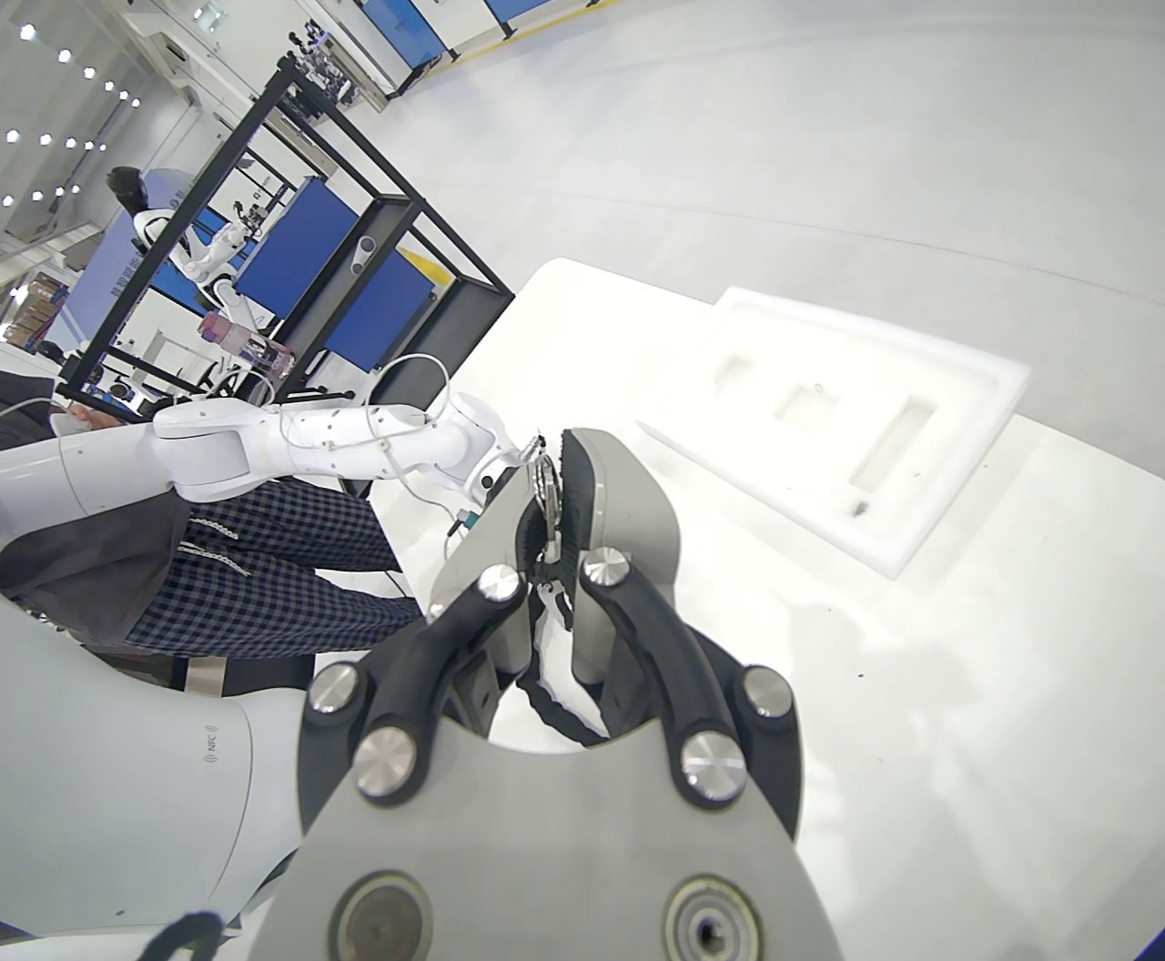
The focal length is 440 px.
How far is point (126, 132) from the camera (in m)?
4.439
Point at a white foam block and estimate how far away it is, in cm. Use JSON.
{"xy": [856, 425], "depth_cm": 38.8}
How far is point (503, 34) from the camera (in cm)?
417.4
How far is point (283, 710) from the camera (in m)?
0.471
